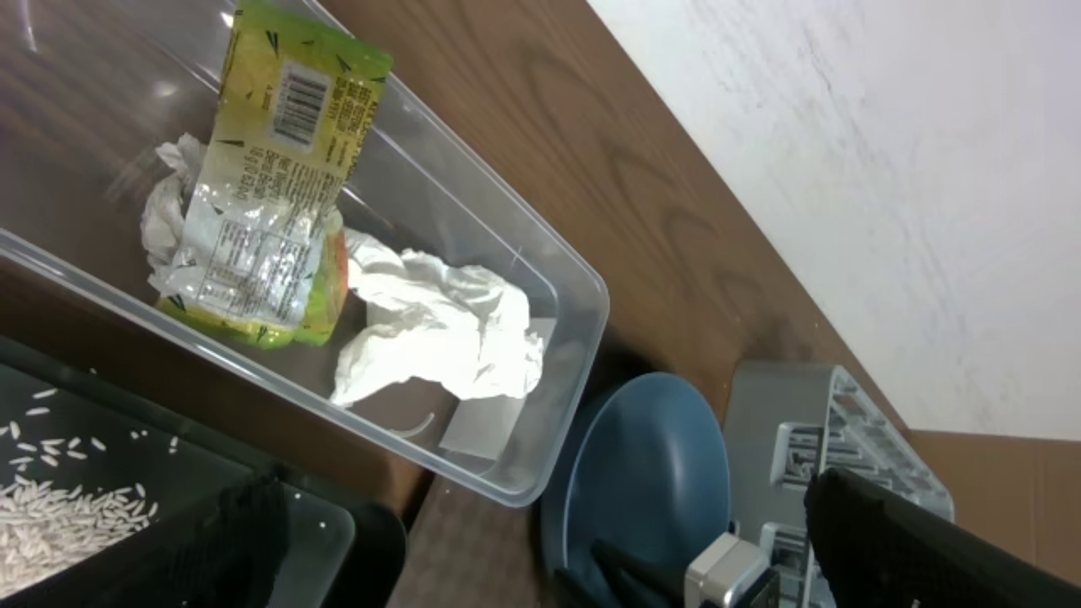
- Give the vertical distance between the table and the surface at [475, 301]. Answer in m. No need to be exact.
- About 0.06 m
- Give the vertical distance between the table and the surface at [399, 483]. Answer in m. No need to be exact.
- About 0.00 m
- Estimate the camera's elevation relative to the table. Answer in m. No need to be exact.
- About 0.30 m
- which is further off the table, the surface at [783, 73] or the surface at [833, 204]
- The surface at [783, 73]
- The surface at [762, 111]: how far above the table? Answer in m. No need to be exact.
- About 0.08 m
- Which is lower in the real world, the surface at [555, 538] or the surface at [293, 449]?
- The surface at [293, 449]
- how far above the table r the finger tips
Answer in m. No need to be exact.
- About 0.23 m
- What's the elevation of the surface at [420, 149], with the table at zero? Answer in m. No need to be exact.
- About 0.08 m
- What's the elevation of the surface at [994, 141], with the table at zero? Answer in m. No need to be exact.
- About 0.23 m
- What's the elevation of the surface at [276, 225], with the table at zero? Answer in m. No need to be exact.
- About 0.07 m
